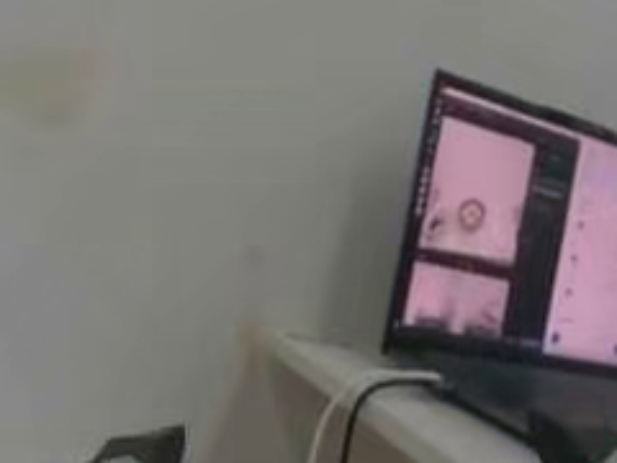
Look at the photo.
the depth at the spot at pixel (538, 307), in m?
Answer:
I'd estimate 0.809 meters.
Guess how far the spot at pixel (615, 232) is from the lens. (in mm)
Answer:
Roughly 853 millimeters from the viewpoint.
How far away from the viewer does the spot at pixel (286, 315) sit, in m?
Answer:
Looks like 0.786 meters.
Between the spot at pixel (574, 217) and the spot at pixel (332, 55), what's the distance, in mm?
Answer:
approx 283 millimeters
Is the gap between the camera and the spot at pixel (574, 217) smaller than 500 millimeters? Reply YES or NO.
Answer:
NO.
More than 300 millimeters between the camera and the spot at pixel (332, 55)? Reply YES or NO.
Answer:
YES.
